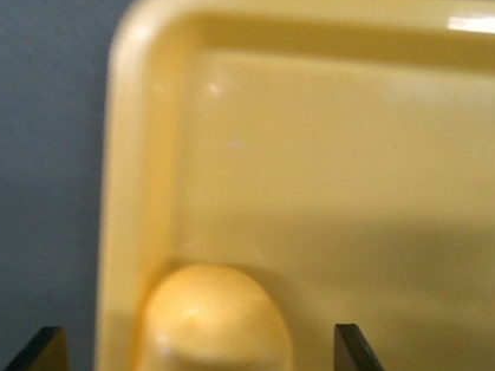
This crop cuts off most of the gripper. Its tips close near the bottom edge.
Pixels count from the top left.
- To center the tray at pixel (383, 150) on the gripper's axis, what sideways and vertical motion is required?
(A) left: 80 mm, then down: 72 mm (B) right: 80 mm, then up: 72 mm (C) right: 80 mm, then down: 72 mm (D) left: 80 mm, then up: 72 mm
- (B) right: 80 mm, then up: 72 mm
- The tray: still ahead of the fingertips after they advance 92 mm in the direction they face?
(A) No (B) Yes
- (A) No
